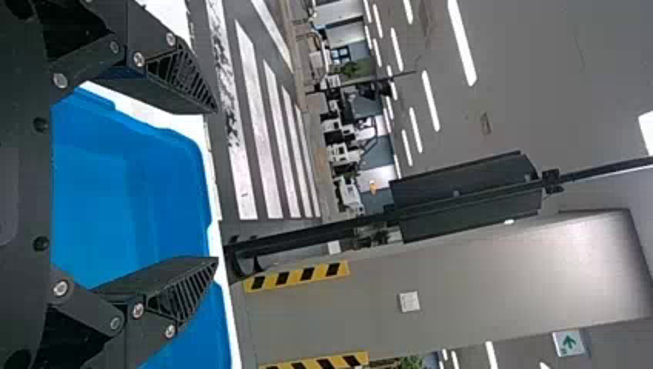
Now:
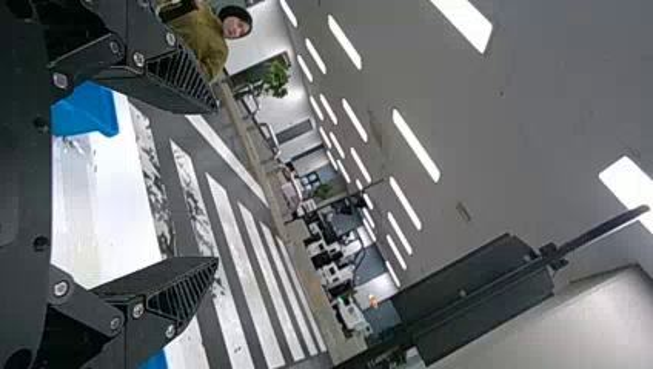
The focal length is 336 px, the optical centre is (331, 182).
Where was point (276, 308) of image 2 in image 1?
[283, 169]
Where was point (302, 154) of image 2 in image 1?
[338, 23]
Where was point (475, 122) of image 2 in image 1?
[535, 28]
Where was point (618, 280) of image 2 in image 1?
[603, 218]
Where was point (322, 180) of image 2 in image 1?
[353, 57]
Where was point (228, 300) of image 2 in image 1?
[242, 151]
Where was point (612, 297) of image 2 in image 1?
[590, 231]
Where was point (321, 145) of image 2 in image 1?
[360, 17]
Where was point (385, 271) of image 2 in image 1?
[391, 163]
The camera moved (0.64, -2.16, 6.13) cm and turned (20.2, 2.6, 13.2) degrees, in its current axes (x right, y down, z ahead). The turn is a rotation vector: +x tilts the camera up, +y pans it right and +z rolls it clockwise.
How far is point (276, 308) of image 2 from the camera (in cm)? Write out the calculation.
Same point in image 1: (283, 169)
Lens distortion: small
Corrected for the turn = (283, 169) rotated by (-20.2, -2.6, -13.2) degrees = (277, 305)
Shift in y = 305 − 308 = -3 px, too small to triangulate
Depth by eye ≈ 414.9 cm
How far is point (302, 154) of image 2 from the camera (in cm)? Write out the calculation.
Same point in image 1: (338, 23)
Lens distortion: small
Corrected for the turn = (338, 23) rotated by (-20.2, -2.6, -13.2) degrees = (302, 155)
Shift in y = 155 − 154 = 1 px, too small to triangulate
Depth by eye ≈ 855.3 cm
